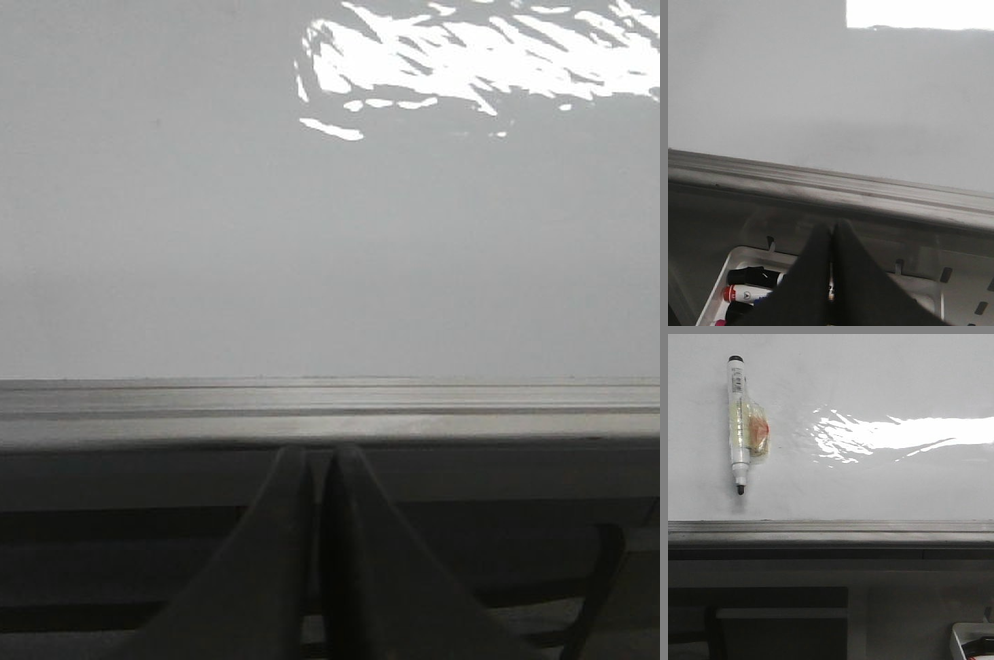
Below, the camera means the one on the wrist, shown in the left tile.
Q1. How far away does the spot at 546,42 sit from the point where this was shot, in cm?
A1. 21.7 cm

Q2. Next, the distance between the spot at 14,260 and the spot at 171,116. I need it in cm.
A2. 6.2 cm

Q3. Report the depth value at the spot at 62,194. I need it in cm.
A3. 19.6 cm

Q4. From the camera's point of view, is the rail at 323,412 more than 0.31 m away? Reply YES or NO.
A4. NO

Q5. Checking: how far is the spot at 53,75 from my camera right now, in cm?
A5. 19.7 cm

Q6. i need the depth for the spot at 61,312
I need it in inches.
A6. 7.6 in

